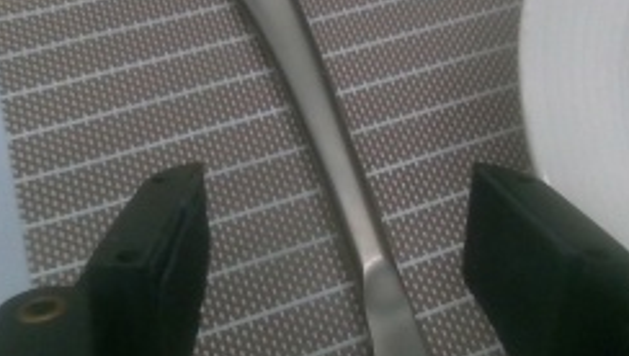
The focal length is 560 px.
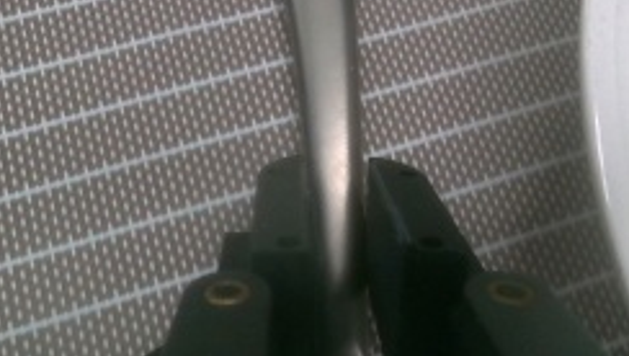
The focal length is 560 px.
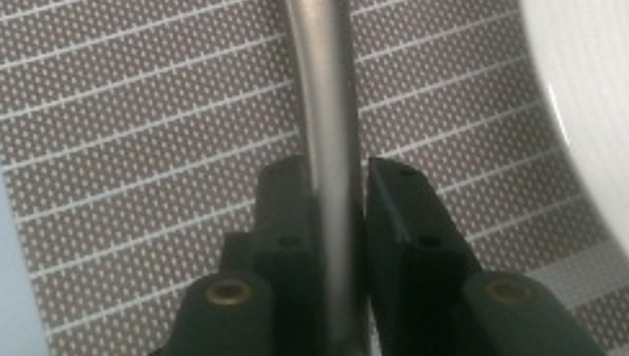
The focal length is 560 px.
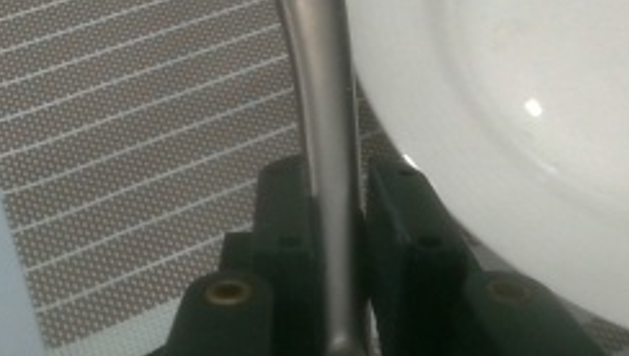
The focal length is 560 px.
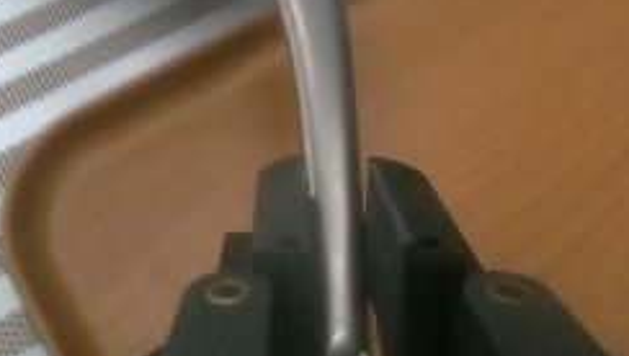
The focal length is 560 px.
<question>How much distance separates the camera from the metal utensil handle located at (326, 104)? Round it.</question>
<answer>10 cm</answer>
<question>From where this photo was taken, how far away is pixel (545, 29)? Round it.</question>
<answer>19 cm</answer>
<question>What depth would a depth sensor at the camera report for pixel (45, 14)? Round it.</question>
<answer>18 cm</answer>
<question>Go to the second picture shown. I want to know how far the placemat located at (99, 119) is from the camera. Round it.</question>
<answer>11 cm</answer>
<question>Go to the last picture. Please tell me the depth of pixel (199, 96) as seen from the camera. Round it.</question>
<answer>17 cm</answer>
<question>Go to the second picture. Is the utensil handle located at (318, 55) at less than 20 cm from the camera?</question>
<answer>yes</answer>
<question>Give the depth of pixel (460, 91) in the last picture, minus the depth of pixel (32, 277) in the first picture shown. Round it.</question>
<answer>5 cm</answer>
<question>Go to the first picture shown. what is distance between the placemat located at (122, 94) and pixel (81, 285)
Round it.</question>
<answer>9 cm</answer>
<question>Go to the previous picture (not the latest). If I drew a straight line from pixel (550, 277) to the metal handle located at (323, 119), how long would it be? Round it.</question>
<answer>8 cm</answer>
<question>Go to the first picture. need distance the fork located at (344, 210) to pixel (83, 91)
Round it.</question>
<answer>8 cm</answer>
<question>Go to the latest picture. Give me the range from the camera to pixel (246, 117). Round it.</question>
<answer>17 cm</answer>
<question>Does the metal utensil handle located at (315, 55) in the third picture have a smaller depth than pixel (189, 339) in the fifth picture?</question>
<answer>no</answer>
